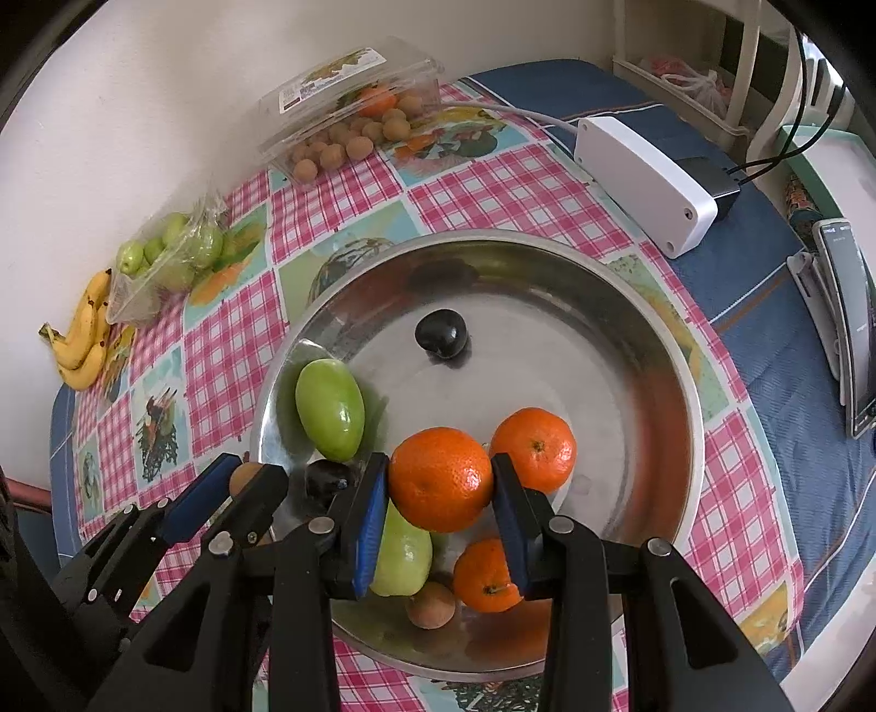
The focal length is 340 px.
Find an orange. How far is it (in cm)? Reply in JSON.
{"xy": [439, 478], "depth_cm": 9.9}
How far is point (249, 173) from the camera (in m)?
0.316
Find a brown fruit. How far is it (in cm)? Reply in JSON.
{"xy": [430, 607], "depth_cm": 13.2}
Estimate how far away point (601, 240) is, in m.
0.189
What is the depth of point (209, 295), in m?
0.260
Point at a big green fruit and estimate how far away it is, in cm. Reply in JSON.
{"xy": [329, 404], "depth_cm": 16.4}
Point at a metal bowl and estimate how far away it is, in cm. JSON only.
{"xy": [564, 337], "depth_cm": 17.2}
